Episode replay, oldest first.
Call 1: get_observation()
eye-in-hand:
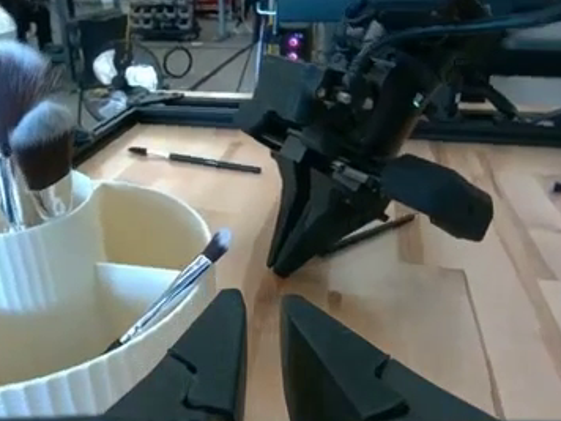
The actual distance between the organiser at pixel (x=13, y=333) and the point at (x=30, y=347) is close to 0.3 inches.
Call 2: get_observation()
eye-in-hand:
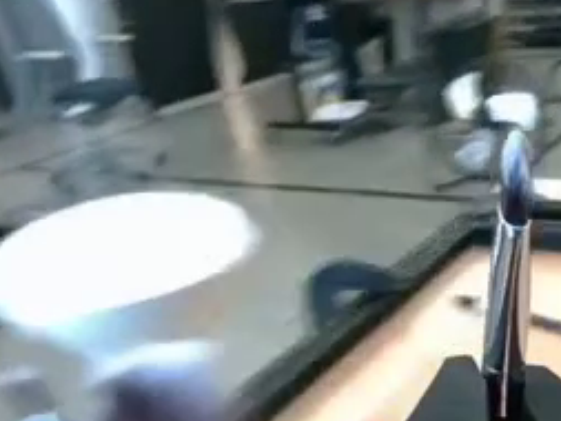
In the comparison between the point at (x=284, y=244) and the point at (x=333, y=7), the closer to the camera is the point at (x=284, y=244).
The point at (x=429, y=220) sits 114.5 inches from the camera.
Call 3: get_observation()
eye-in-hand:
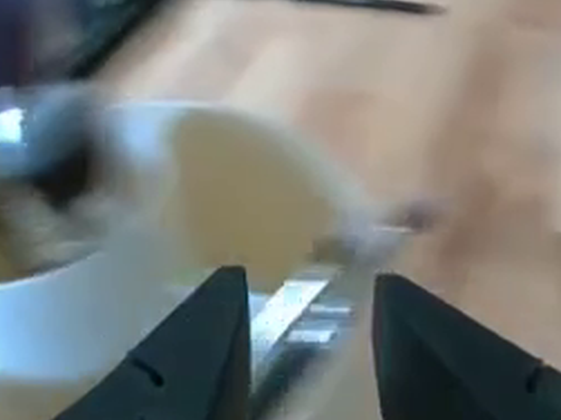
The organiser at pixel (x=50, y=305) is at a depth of 5.6 inches.
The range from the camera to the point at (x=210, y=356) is 3.0 inches.
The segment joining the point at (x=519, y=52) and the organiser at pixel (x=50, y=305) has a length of 12.8 inches.
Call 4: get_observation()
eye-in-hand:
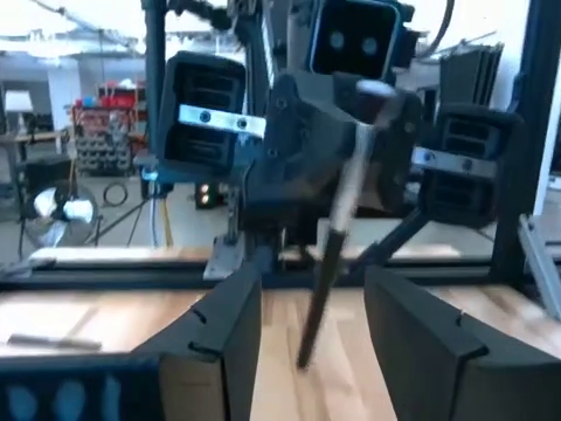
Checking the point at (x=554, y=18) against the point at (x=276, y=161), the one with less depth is the point at (x=276, y=161).
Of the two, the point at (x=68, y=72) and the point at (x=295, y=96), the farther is the point at (x=68, y=72).
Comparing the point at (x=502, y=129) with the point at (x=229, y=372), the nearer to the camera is the point at (x=229, y=372).
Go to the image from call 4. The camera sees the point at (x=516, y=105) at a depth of 19.1 inches.
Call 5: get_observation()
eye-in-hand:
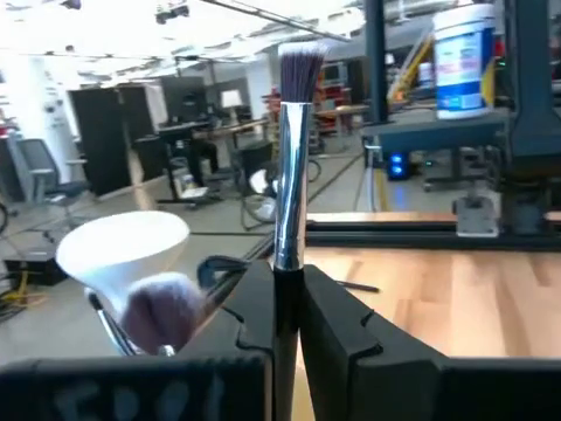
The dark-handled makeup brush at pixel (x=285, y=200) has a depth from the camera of 3.6 inches.
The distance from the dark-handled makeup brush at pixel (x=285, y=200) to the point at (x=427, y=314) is 14.8 inches.
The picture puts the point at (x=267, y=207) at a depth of 126.7 inches.
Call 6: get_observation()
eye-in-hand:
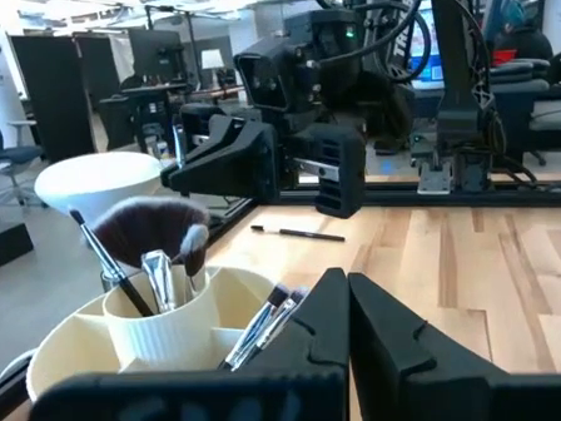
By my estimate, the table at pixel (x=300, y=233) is 22.9 inches from the camera.
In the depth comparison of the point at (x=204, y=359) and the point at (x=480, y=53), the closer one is the point at (x=204, y=359).
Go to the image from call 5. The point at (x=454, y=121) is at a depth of 32.0 inches.
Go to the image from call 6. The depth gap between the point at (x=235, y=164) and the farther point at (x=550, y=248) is 5.7 inches.
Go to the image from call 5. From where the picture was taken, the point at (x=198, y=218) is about 147.9 inches away.
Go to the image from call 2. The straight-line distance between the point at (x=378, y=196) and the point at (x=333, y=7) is 55.0 inches.
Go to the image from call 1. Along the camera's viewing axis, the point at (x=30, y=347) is 6.6 inches out.
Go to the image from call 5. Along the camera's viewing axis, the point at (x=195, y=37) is 195.3 inches out.
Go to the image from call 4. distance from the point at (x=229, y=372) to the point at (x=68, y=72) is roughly 207.9 inches
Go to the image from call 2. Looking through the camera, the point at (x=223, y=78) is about 204.3 inches away.
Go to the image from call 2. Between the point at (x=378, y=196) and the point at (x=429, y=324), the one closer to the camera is the point at (x=429, y=324).
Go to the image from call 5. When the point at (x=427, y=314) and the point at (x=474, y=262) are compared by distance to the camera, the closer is the point at (x=427, y=314).
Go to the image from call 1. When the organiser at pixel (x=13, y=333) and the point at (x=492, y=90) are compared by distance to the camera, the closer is the organiser at pixel (x=13, y=333).
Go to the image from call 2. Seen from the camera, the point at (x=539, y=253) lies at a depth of 22.8 inches.
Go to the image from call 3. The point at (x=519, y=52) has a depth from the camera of 15.5 inches.
